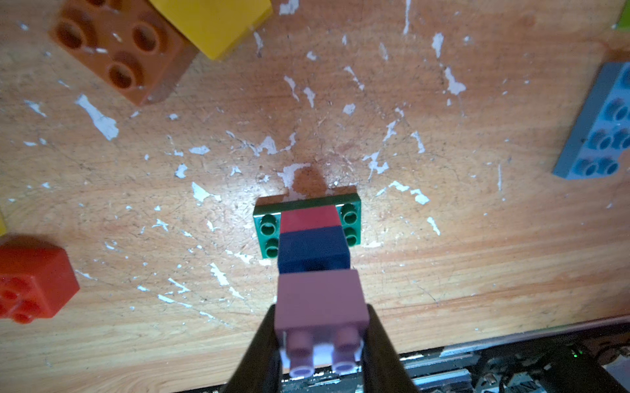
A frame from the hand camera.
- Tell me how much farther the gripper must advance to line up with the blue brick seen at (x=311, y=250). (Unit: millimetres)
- 16 millimetres
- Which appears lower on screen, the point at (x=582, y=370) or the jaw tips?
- the point at (x=582, y=370)
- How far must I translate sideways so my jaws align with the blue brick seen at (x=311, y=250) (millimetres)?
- 3 millimetres left
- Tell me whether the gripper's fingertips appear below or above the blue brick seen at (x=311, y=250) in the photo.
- below
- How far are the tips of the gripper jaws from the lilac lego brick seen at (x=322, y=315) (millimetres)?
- 23 millimetres
